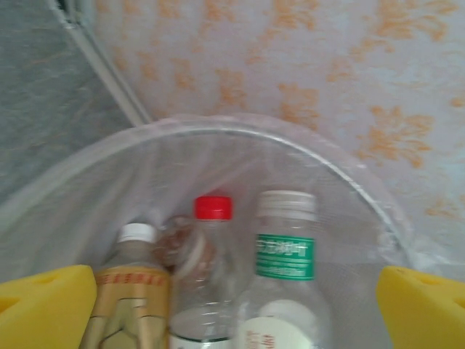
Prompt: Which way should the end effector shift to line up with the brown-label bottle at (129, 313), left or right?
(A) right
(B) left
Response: B

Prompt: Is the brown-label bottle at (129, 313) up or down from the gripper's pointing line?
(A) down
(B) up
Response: A

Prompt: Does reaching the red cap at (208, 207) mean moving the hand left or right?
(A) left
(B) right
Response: A

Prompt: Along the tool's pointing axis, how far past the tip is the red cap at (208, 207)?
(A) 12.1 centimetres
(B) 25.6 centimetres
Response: A

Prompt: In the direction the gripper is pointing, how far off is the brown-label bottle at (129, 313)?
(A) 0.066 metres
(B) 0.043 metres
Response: A

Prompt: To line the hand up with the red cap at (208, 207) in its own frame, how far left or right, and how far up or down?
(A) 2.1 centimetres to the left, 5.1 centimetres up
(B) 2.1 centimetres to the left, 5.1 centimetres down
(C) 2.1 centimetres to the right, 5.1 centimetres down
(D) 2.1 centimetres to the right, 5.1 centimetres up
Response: B

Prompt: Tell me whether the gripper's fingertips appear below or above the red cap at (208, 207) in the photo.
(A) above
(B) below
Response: B

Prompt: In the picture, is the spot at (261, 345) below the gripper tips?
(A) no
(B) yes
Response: B

